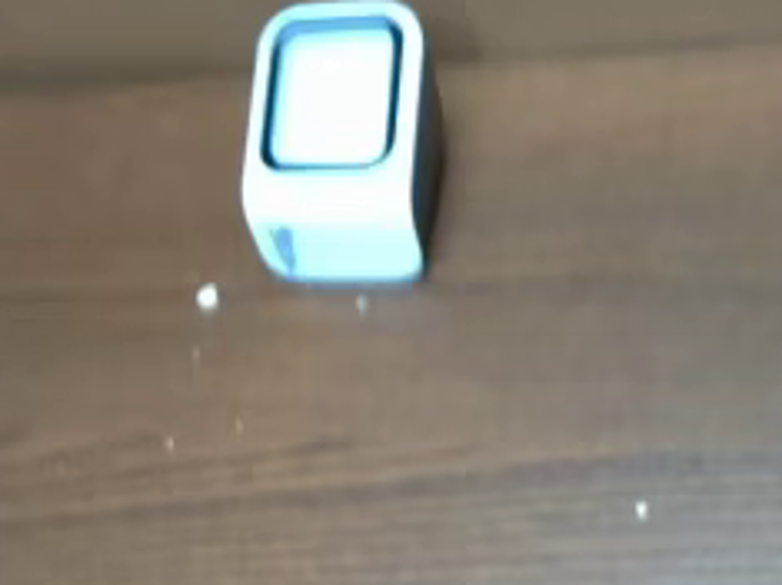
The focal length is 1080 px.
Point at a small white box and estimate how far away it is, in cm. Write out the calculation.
Pixel: (344, 141)
Opposite edges: (342, 1), (342, 280)
Size in pixels = 280 - 1 = 279 px
Real size: about 14.2 cm
Distance from the camera = focal length * real size / size in pixels = 1080 * 14.2 / 279 = 55.0 cm
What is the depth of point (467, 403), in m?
0.527
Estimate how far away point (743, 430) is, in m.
0.489
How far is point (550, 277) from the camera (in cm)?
55.4
